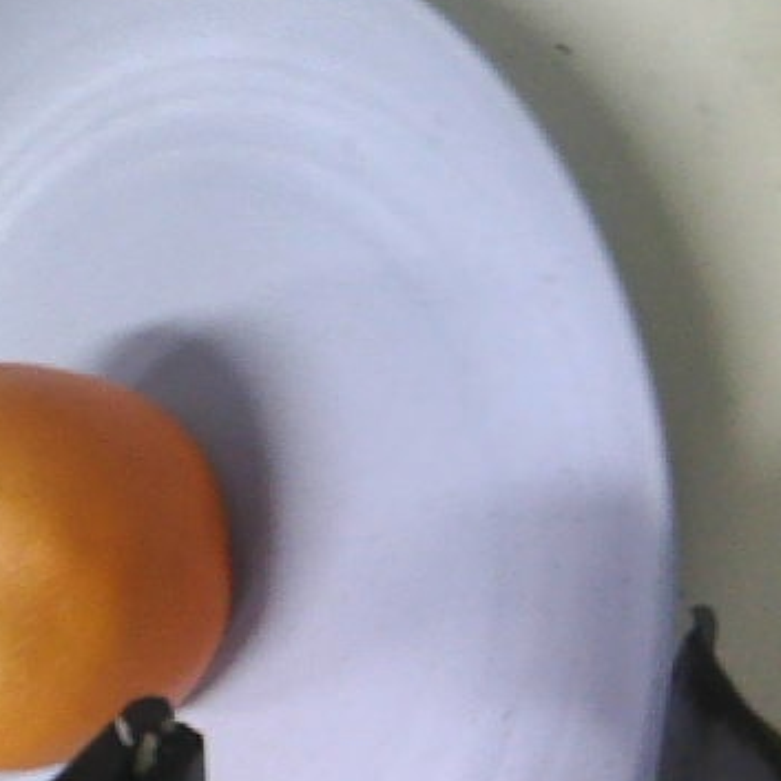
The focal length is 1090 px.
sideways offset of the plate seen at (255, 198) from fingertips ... left by 3 centimeters
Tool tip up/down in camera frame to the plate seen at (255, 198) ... up
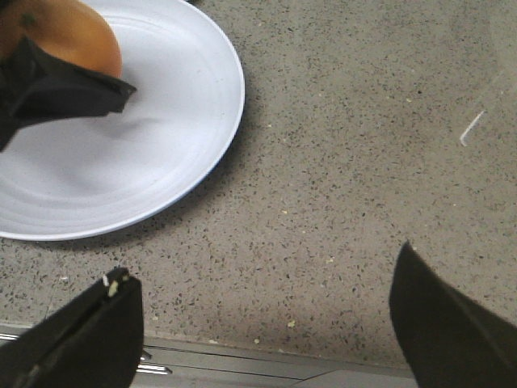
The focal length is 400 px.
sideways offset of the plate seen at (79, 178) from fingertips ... left by 12 centimeters
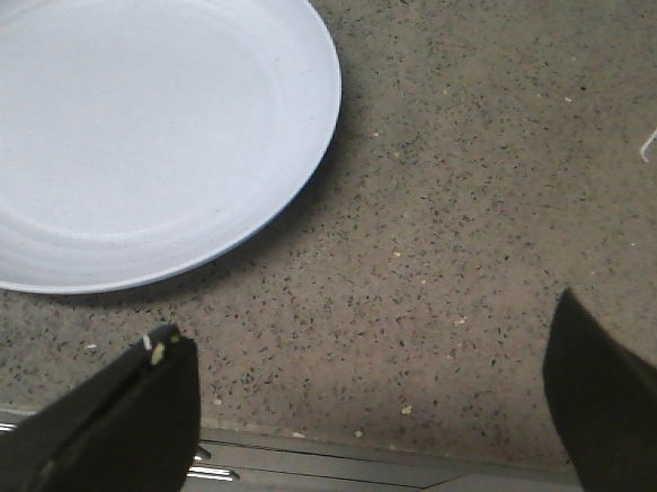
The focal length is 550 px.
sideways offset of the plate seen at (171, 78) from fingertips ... left by 11 centimeters
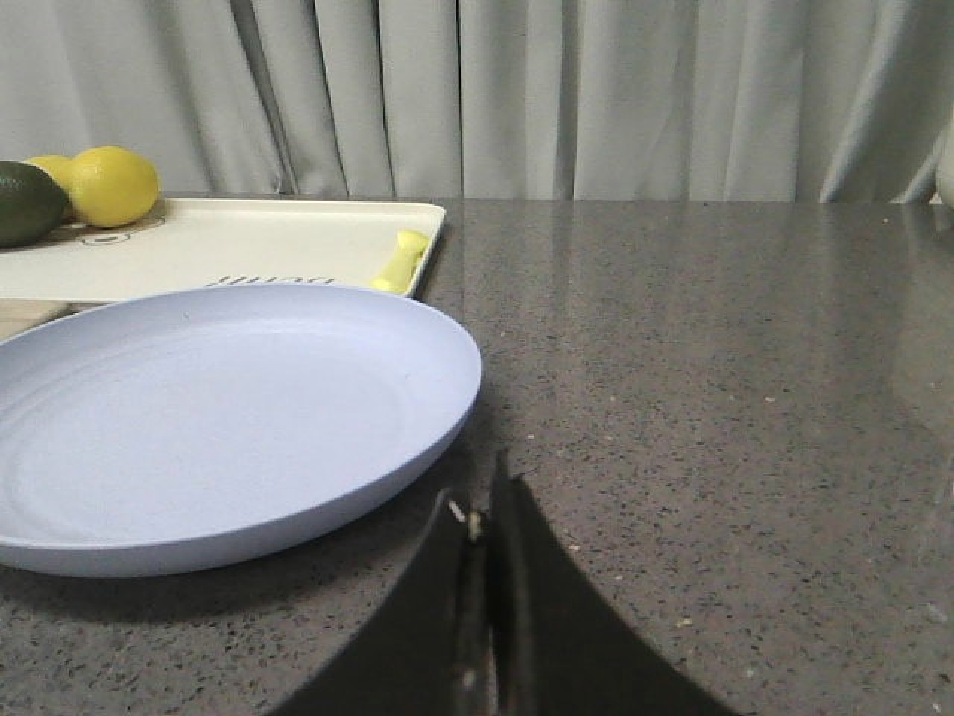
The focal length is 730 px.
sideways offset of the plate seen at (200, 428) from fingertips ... left by 12 centimeters
